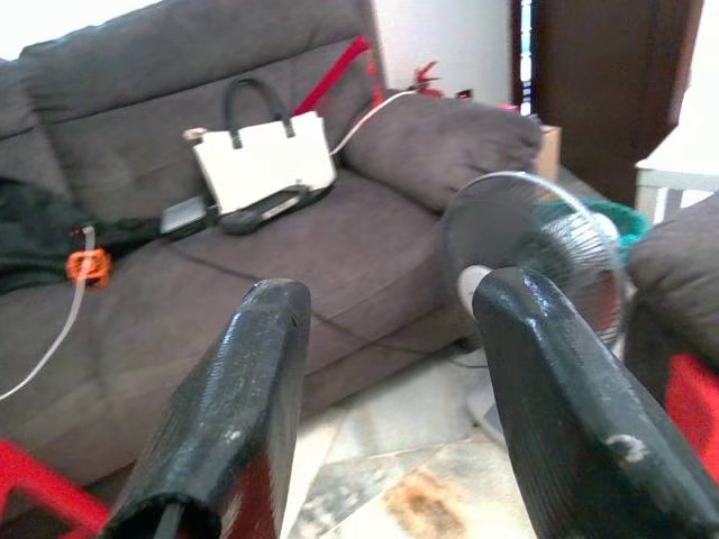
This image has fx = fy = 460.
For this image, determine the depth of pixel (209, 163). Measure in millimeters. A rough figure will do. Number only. 1002
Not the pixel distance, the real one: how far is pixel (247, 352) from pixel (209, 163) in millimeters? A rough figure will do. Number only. 1018
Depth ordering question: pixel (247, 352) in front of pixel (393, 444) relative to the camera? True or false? True.
